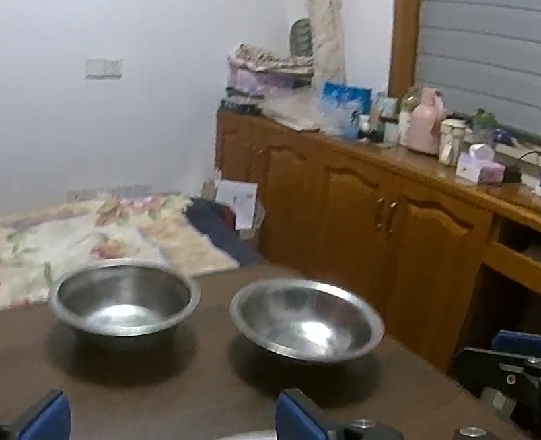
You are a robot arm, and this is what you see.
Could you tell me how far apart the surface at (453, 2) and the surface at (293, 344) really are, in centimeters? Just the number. 176.7
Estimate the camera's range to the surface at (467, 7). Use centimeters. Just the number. 169.2
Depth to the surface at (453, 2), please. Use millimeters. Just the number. 1737
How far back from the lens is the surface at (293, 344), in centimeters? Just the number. 43.3
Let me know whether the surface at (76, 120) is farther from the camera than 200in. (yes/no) no
